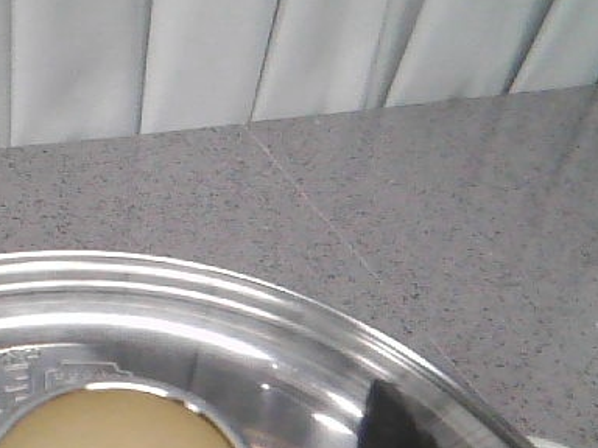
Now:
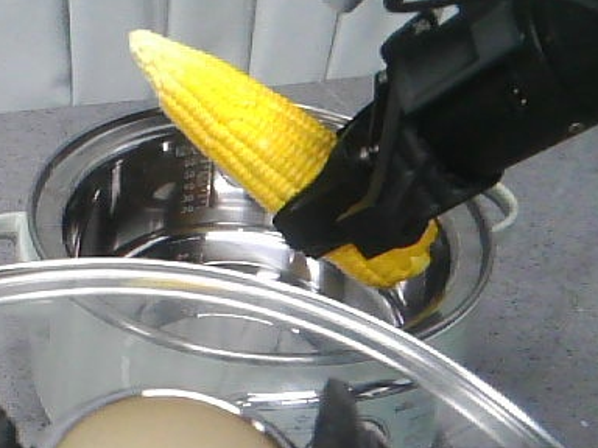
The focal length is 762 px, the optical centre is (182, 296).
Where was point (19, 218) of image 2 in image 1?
out of view
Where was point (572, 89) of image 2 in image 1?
out of view
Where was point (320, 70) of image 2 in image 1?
[244, 109]
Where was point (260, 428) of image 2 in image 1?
moved
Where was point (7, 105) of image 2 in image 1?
out of view
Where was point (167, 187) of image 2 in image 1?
out of view
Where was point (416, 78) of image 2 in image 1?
out of view
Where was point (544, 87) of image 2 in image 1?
out of view
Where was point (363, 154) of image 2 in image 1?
out of view
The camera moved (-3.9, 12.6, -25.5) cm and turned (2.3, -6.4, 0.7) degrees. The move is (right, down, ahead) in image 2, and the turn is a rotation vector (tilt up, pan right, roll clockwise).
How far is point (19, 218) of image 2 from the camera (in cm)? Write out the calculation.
Match in image 1: out of view, so can't triangulate
Depth by eye ≈ 39.9 cm
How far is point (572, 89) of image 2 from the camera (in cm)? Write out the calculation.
Match in image 1: out of view, so can't triangulate
Depth by eye ≈ 26.4 cm
